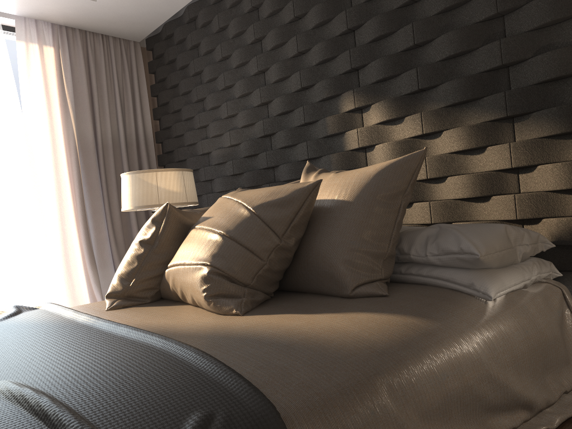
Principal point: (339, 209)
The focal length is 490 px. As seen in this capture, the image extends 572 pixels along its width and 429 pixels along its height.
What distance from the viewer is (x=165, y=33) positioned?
3.93 meters

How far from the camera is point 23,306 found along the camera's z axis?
1.91 metres

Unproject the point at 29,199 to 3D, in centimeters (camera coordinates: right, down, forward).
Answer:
(-224, -7, 355)

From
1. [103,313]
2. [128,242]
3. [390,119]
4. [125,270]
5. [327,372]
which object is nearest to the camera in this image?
[327,372]

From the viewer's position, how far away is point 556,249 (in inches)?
71.5

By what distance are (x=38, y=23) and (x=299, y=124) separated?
2.35m

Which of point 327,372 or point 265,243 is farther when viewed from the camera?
point 265,243

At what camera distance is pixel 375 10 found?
7.77ft

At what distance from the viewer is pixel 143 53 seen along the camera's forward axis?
4408 mm

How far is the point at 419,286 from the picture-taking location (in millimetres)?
1649

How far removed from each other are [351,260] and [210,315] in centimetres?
47

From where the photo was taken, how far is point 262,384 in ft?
3.16

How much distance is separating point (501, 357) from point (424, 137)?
1.17 m

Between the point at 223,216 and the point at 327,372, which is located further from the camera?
the point at 223,216

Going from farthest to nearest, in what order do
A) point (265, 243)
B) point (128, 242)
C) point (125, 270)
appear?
1. point (128, 242)
2. point (125, 270)
3. point (265, 243)

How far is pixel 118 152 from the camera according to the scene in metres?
4.10

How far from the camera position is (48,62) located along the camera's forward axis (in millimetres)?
3658

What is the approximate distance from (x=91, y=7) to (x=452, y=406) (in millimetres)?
3667

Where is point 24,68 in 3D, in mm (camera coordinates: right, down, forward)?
(-2288, -1020, 3562)

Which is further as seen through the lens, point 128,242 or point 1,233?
point 128,242

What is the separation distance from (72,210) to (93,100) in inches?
35.8

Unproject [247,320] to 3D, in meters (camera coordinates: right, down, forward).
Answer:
(-0.26, 0.31, 1.38)

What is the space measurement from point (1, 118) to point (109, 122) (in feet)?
2.48
